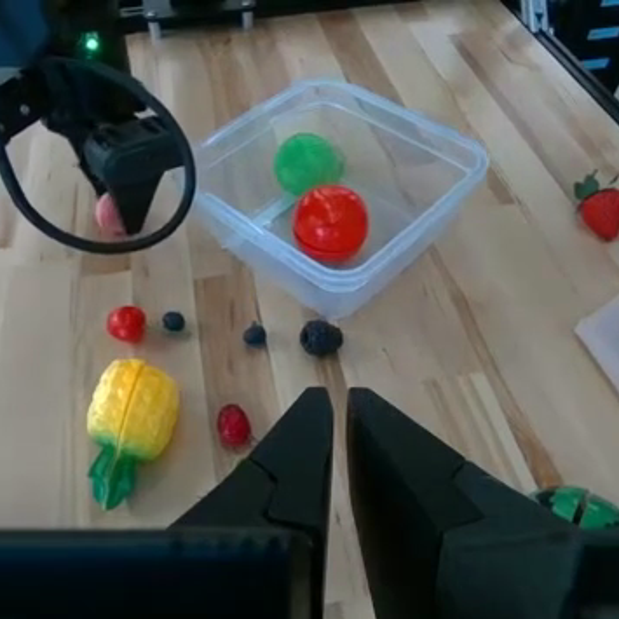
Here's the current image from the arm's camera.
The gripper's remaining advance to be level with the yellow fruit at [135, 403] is 18 cm.
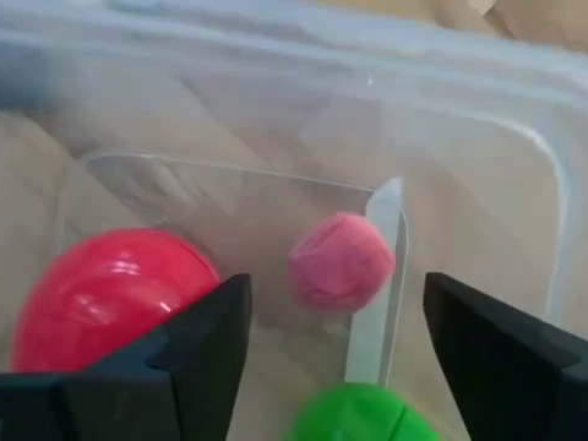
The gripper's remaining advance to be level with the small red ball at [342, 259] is 1 cm.
